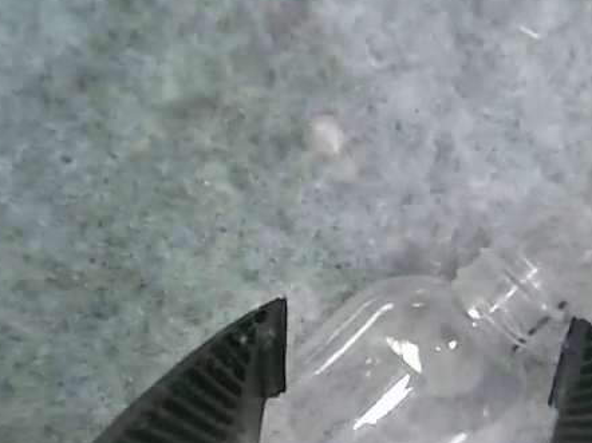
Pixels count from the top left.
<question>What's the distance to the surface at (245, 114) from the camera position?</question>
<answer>13.3 cm.</answer>
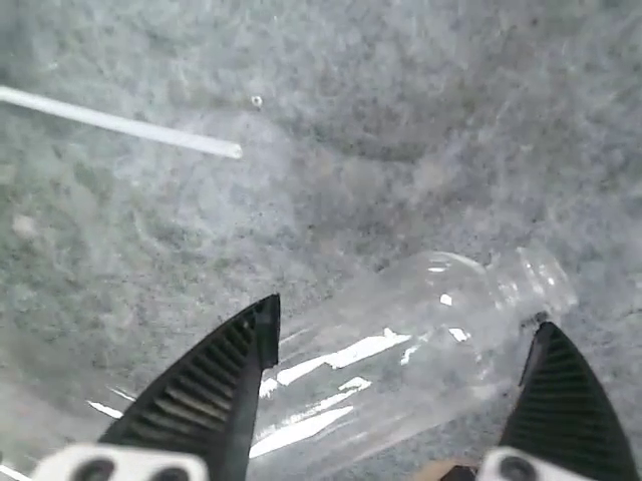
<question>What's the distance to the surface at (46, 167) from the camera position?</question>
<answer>13.2 cm.</answer>
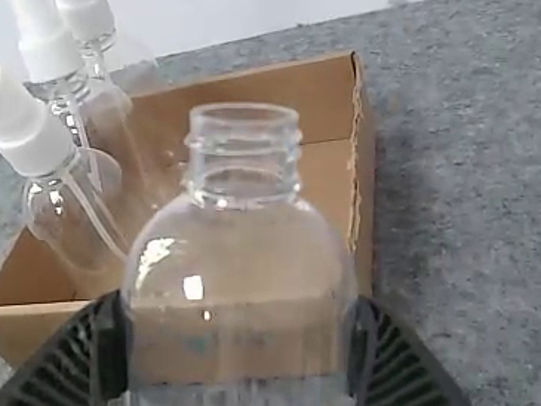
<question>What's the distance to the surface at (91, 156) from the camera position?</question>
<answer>24.8 cm.</answer>
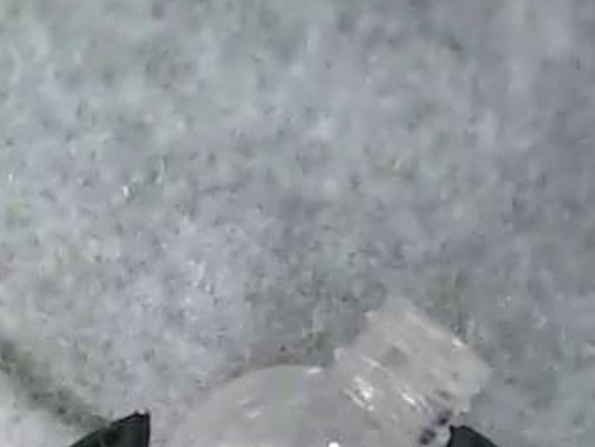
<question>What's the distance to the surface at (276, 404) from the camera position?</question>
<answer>13.9 cm.</answer>
